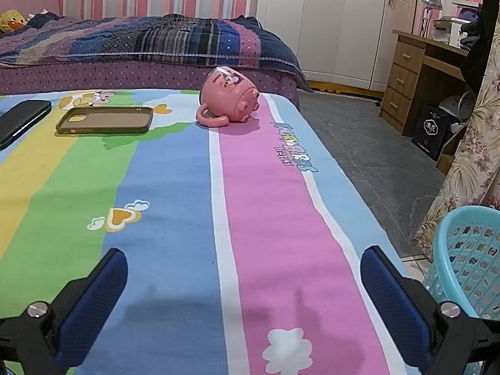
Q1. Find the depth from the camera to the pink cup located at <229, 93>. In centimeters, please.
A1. Maybe 41.5 cm.

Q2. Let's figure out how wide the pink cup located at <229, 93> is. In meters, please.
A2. Around 0.089 m, I'd say.

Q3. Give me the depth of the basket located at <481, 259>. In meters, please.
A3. I'd say 0.286 m.

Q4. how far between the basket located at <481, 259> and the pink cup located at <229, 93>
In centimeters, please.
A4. My estimate is 44.1 cm.

